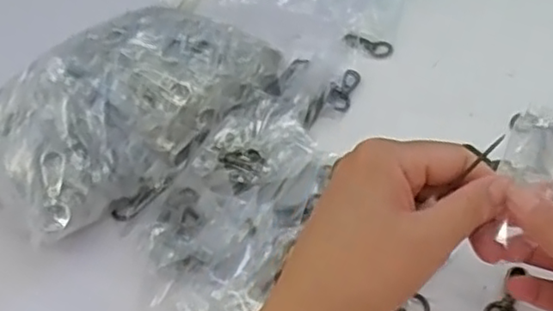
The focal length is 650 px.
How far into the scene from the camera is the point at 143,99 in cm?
52.4

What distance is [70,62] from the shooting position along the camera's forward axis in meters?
0.523

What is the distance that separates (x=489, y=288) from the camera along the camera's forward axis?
0.413m

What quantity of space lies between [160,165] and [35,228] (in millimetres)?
102

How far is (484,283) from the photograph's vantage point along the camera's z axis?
16.39 inches

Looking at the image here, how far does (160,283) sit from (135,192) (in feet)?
0.276

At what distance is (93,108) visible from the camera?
50.5cm

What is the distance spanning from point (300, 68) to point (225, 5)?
0.151 m

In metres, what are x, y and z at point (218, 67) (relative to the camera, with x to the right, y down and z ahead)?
(-0.046, -0.072, 0.539)

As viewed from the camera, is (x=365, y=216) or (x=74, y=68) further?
(x=74, y=68)

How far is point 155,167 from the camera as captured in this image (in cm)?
52.0

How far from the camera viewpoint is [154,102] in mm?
525

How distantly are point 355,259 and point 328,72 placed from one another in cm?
28.8

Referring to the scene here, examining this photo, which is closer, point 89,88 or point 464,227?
point 464,227

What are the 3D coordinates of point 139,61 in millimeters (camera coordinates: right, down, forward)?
(-107, -75, 531)

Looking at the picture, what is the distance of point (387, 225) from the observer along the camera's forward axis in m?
0.312

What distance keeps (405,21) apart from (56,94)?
31.7 centimetres

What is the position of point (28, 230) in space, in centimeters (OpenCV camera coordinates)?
(-16.8, 5.1, 47.1)

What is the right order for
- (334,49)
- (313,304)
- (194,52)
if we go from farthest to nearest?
(334,49) → (194,52) → (313,304)

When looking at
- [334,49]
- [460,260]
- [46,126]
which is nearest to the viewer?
[460,260]

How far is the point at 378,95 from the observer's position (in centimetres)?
56.9

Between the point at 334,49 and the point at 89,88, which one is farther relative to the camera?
the point at 334,49

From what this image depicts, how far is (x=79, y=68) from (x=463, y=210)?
12.87 inches
